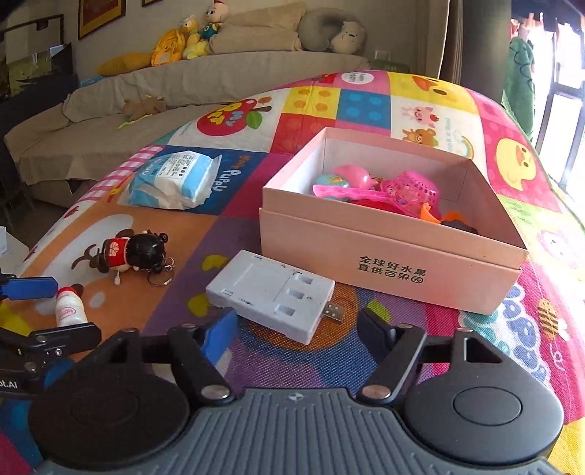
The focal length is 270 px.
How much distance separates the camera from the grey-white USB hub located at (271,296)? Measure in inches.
approx. 7 in
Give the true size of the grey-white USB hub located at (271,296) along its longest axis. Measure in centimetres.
approx. 9 cm
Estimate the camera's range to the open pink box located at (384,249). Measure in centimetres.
approx. 18 cm
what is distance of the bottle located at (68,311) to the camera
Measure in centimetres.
approx. 14 cm
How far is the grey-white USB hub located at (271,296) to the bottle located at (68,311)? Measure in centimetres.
approx. 15 cm
